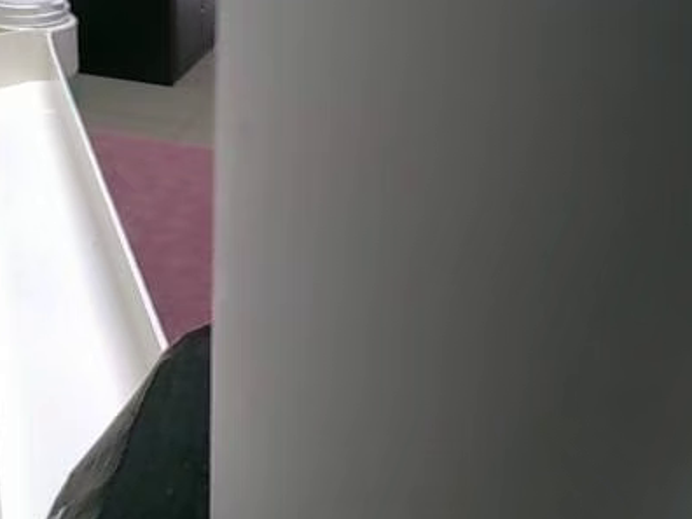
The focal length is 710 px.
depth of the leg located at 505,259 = 54 mm
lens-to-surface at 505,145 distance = 51 mm
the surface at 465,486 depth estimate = 61 mm
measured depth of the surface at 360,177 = 54 mm
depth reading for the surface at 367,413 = 60 mm
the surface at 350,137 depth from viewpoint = 54 mm
